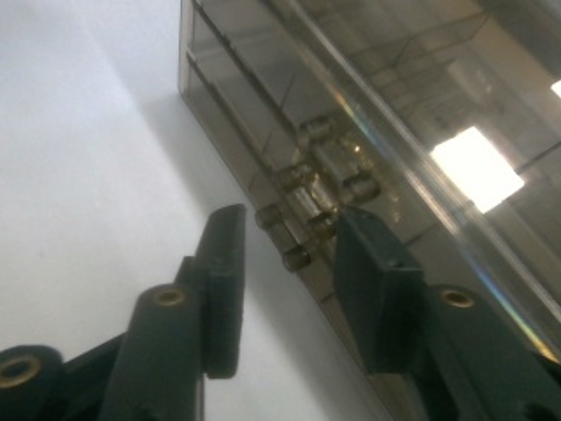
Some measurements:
**Question:** Check which of the point at 302,285 and the point at 325,255 is farther from the camera.
**Answer:** point at 302,285

**Question:** Estimate the camera's range to the point at 425,395. I need it in millimeters.
**Answer:** 69

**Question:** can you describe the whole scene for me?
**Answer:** two dark gripper fingers with brass-coloured round fittings reach in from the bottom of the view. in front of them is a see-through plastic unit with straight edges and some small clear cylindrical parts, set at an angle on a white surface. a bright patch of light shines on the right side.

**Question:** What's the distance from my viewpoint to the point at 37,156? I need it in millimeters.
**Answer:** 194

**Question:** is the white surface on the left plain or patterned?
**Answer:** plain, no pattern

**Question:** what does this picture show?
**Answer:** a close-up of a dark two-fingered gripper next to a clear plastic container on a white surface.

**Question:** How far from the camera would you say the point at 21,297 is? I need it in millimeters.
**Answer:** 163

